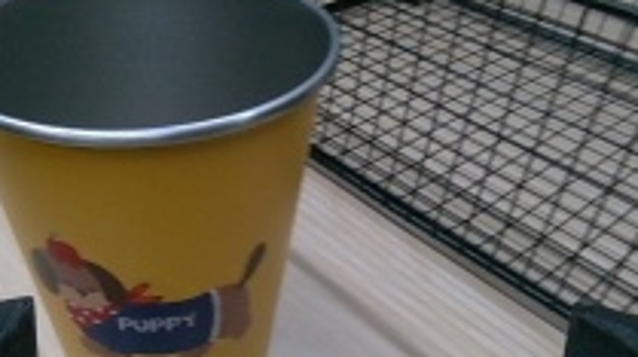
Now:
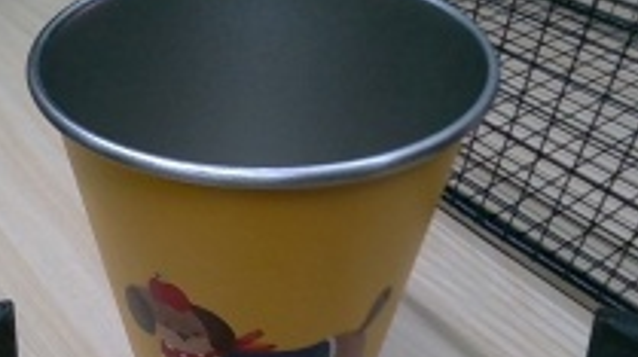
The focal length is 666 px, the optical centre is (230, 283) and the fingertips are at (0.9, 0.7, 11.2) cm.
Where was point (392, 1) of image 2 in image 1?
out of view
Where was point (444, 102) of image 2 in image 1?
[298, 70]
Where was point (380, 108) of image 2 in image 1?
[246, 79]
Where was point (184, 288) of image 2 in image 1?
[75, 245]
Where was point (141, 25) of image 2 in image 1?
[37, 21]
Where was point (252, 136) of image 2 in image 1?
[132, 106]
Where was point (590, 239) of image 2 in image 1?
[483, 216]
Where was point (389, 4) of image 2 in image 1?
out of view
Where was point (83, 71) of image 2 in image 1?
out of view
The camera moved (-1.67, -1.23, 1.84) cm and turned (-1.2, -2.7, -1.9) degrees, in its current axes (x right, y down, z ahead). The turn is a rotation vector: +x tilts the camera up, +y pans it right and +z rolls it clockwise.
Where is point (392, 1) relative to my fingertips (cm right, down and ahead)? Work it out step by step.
Match in image 1: out of view, so can't triangulate
Estimated depth ≈ 14.5 cm
Right of the camera = (x − centre x) × depth ÷ focal length = (392 − 230) × 14.5 ÷ 666 = 3.5 cm
Down from the camera = (y − centre y) × depth ÷ focal length = (1 − 283) × 14.5 ÷ 666 = -6.1 cm
Offset = (right, down, depth) − fingertips = (3.5, -6.1, 14.5) − (0.9, 0.7, 11.2) = (2.6, -6.8, 3.3) cm
Between the fingers? no
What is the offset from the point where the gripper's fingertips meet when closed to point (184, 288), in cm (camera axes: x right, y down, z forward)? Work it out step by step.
Match in image 1: (75, 245)
Lens distortion: small
Without the rotation = (75, 245) rotated by (1.2, 2.7, 1.9) degrees = (109, 227)
Disparity in x = 109 − 184 = -75 px
Pixels from centre = 109 − 230 = -121 px
Depth = (focal length × move right − pixels from centre × move ahead) ÷ disparity = (666 × (-1.67) − (-121) × 1.84) ÷ (-75) = (-1112.22 − (-222.64)) ÷ (-75) = -889.58 ÷ (-75) = 11.9 cm
Right of the camera = (x − centre x) × depth ÷ focal length = (184 − 230) × 11.9 ÷ 666 = -0.8 cm
Down from the camera = (y − centre y) × depth ÷ focal length = (288 − 283) × 11.9 ÷ 666 = 0.1 cm
Offset = (right, down, depth) − fingertips = (-0.8, 0.1, 11.9) − (0.9, 0.7, 11.2) = (-1.7, -0.6, 0.7) cm
Between the fingers? maybe
